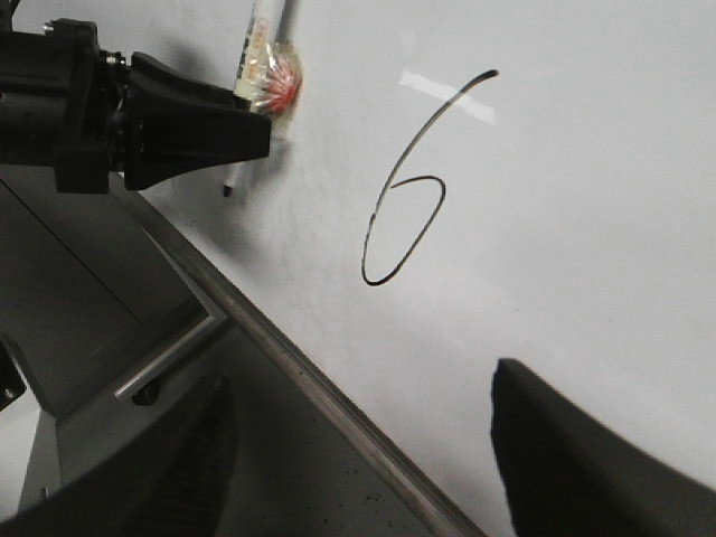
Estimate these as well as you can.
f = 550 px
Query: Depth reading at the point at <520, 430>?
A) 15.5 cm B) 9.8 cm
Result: B)
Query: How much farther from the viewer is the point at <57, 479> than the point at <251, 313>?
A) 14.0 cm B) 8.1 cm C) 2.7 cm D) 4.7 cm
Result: A)
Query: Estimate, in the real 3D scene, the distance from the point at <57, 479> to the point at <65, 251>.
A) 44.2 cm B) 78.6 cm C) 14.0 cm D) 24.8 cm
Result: B)
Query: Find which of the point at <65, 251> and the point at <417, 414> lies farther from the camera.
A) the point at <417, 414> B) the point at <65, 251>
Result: B)
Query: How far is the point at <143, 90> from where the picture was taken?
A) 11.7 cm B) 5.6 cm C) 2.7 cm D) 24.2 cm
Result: D)
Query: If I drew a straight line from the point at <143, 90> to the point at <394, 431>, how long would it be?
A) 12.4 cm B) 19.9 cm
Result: B)
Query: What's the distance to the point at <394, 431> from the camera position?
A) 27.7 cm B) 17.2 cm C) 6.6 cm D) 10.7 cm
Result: A)
